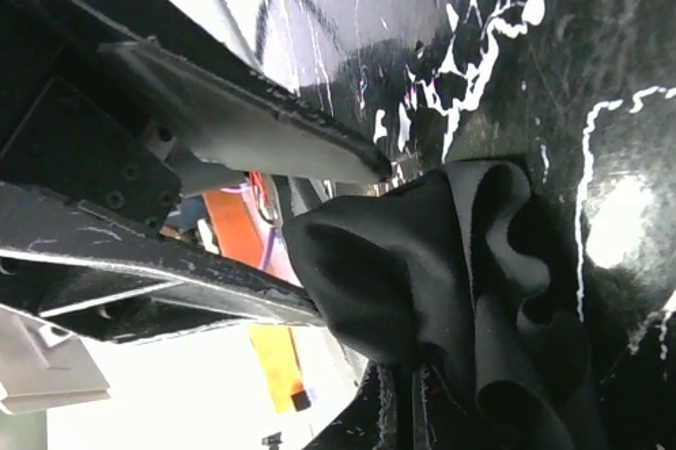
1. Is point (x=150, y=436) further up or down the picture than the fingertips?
down
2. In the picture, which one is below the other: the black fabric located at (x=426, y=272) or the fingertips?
the fingertips
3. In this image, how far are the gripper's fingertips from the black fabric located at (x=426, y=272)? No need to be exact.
roughly 4 centimetres
